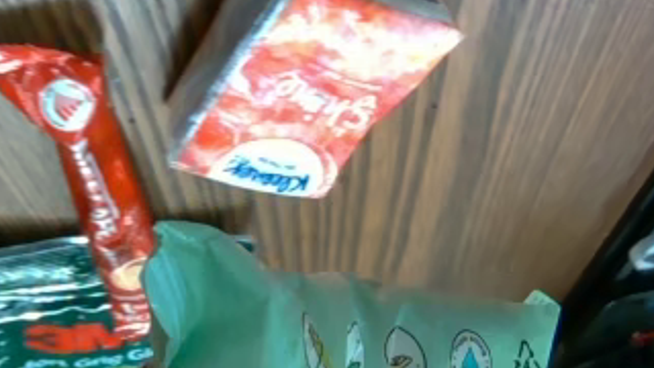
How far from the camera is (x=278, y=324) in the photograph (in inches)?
3.19

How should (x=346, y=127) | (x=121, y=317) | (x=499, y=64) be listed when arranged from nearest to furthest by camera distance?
(x=346, y=127), (x=499, y=64), (x=121, y=317)

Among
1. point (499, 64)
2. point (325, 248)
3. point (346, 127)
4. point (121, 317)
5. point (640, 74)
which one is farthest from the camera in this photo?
point (325, 248)

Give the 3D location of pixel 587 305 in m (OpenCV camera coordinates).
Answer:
(0.151, 0.072, 0.402)

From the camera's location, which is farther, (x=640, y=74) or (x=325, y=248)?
(x=325, y=248)

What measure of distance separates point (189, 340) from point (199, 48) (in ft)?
0.406

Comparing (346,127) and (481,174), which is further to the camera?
(481,174)

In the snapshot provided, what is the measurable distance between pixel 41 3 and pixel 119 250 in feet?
0.313

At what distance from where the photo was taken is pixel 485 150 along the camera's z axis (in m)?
0.268

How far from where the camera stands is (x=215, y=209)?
0.858 ft

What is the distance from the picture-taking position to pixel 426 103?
9.35 inches

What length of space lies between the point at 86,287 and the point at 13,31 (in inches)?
5.07

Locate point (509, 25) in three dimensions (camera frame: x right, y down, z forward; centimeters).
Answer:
(5.5, -4.8, 21.6)

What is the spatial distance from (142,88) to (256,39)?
5.4 centimetres

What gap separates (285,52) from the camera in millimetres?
168

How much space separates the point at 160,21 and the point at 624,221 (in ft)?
0.842

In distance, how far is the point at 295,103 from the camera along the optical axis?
0.608ft

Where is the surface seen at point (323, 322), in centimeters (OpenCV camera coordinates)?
(-0.1, 1.9, 9.1)

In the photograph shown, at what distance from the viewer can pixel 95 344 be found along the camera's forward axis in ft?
1.009

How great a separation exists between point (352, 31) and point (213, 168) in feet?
0.203

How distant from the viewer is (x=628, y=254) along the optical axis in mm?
348

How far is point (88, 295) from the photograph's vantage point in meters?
0.274

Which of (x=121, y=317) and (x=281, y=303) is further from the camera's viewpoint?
(x=121, y=317)
